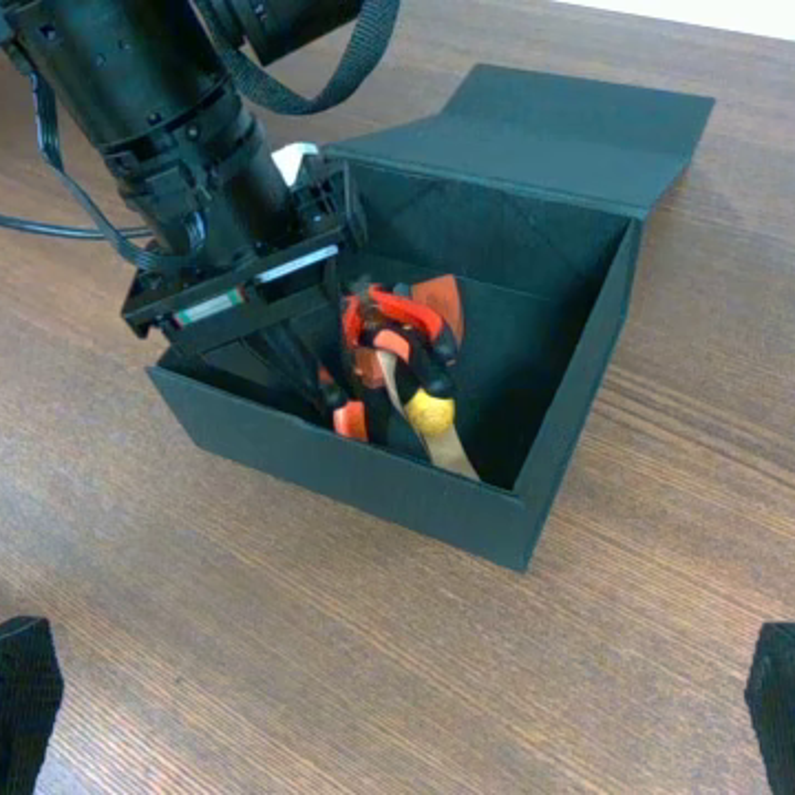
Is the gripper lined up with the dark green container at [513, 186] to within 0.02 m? no
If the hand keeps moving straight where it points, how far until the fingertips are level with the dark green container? 0.34 m
